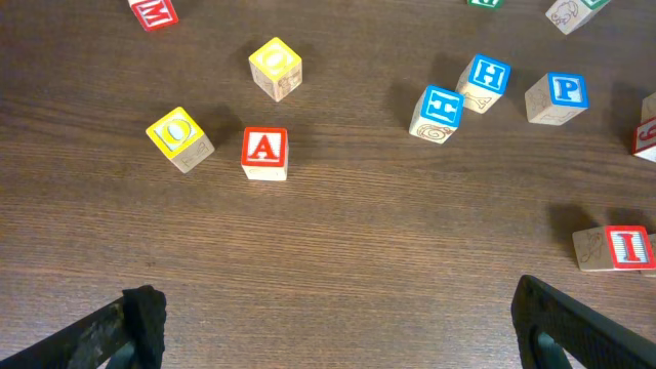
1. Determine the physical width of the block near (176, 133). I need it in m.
0.042 m
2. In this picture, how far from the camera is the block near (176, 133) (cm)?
23.5 cm
